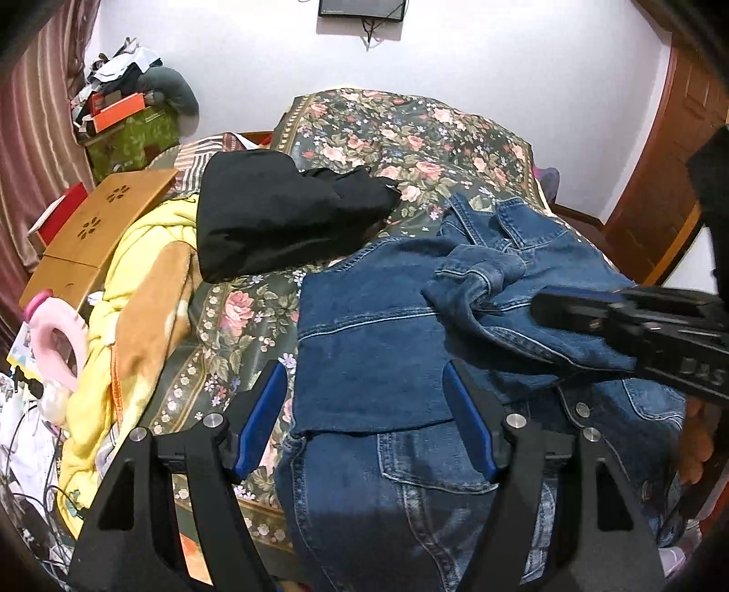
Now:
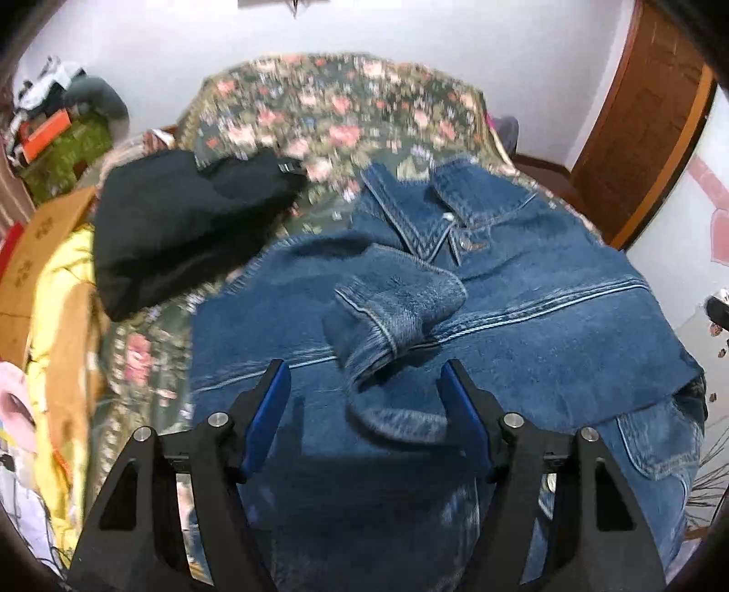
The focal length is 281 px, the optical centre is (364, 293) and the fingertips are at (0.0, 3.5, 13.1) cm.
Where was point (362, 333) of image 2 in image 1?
[468, 284]
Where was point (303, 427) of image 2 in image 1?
[413, 353]
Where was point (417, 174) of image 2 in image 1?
[483, 208]
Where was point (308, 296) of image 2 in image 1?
[410, 277]
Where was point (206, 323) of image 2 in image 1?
[314, 290]
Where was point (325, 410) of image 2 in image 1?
[431, 342]
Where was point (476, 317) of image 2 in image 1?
[526, 298]
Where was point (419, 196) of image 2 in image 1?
[486, 223]
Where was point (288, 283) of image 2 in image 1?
[392, 268]
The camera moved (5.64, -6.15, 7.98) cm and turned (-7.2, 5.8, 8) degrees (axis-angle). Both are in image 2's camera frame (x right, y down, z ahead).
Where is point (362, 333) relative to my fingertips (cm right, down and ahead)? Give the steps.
In image 1: (468, 284)
Lens distortion: small
Without the rotation = (468, 284) rotated by (7.2, -5.8, -8) degrees = (433, 237)
Disparity in y = 237 − 333 = -96 px
Pixels from centre = 237 − 293 = -56 px
Depth = (focal length × move down − pixels from centre × move ahead) ÷ disparity = (281 × (-6.15) − (-56) × 7.98) ÷ (-96) = (-1728.15 − (-446.88)) ÷ (-96) = -1281.27 ÷ (-96) = 13.3 cm
Right of the camera = (x − centre x) × depth ÷ focal length = (362 − 364) × 13.3 ÷ 281 = -0.1 cm
Down from the camera = (y − centre y) × depth ÷ focal length = (333 − 293) × 13.3 ÷ 281 = 1.9 cm
From the fingertips = (right, down, depth) − fingertips = (-0.1, 1.9, 13.3) − (0.0, 3.5, 13.1) = (-0.1, -1.6, 0.2) cm
Between the fingers? maybe
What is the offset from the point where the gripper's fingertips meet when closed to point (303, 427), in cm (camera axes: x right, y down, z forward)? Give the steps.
In image 1: (413, 353)
Lens distortion: too large to triangulate
Depth ≈ 14.9 cm
Right of the camera ≈ -3.6 cm
Down from the camera ≈ 7.9 cm
From the fingertips = (right, down, depth) − fingertips = (-3.6, 7.9, 14.9) − (0.0, 3.5, 13.1) = (-3.6, 4.4, 1.8) cm
Between the fingers? no
